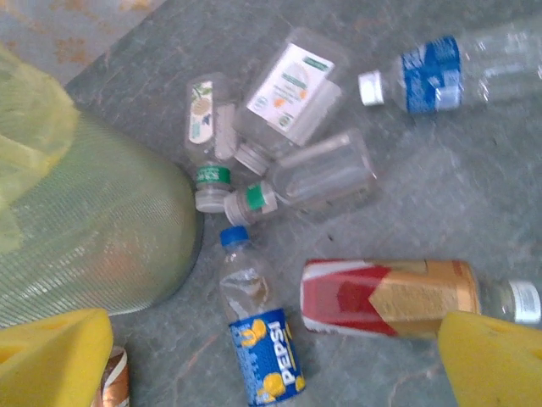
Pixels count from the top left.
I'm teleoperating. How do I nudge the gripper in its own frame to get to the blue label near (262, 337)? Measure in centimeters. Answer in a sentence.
The fingertips will meet the blue label near (262, 337) after a gripper-frame move of 1.1 cm to the left, 17.6 cm down and 15.2 cm forward.

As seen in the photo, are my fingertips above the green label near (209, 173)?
No.

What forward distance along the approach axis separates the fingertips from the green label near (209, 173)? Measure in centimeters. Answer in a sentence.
Depth-wise, along the approach, the green label near (209, 173) lies in front of the fingers by 28.7 cm.

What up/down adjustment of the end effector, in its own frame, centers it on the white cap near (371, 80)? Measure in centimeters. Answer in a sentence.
For the arm to point straight at the white cap near (371, 80), its up/down shift in gripper coordinates is 3.7 cm up.

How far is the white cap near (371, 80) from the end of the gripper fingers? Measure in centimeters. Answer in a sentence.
The separation between the fingertips and the white cap near (371, 80) measures 29.9 cm.

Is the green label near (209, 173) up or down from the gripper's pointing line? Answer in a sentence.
In the gripper frame, the vertical direction toward the green label near (209, 173) is down.

